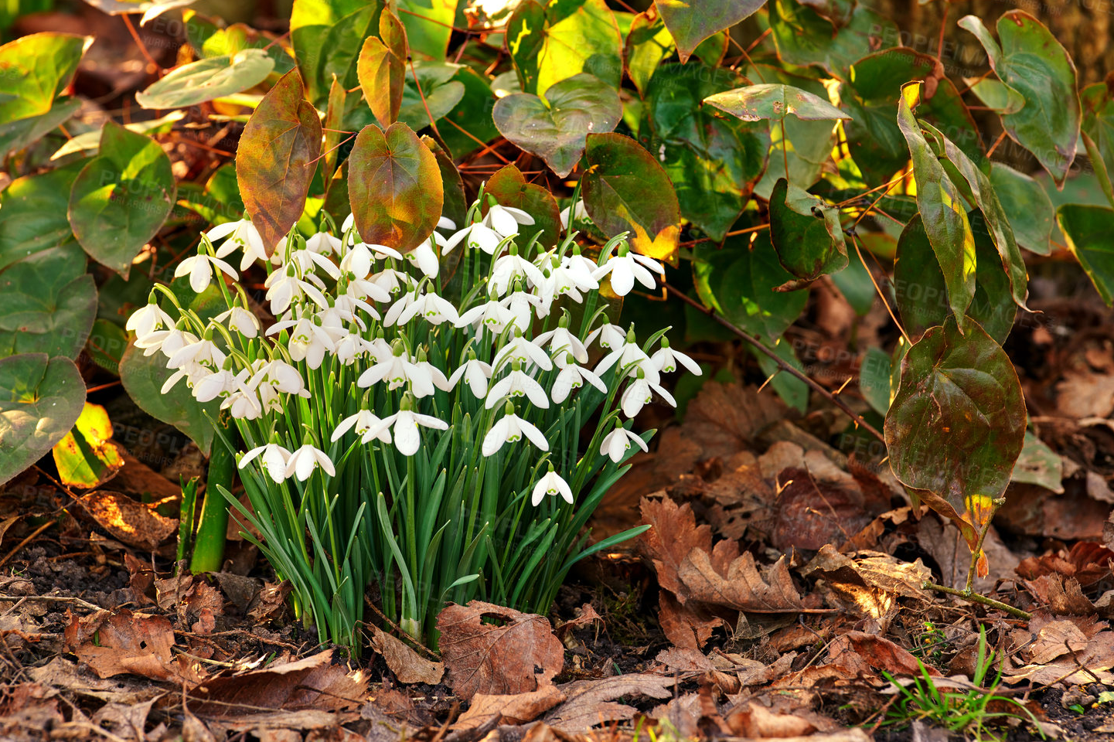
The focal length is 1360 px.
depth reading for the heart-shaped leaf located at [955, 425] - 63.8 cm.
measured depth of the point at [1023, 45] - 72.9 cm.
straight-line distance the green leaf located at [941, 212] to the point at [1042, 601] - 22.5 cm.
camera range to the snowdrop flower located at [403, 430] - 55.4 cm.
distance camera to the green leaf located at [941, 212] - 59.8 cm.
the clump of snowdrops camera range - 60.7 cm.
depth at the dried brown leaf located at [496, 650] - 62.3 cm.
the point at [1042, 601] depth - 68.8 cm.
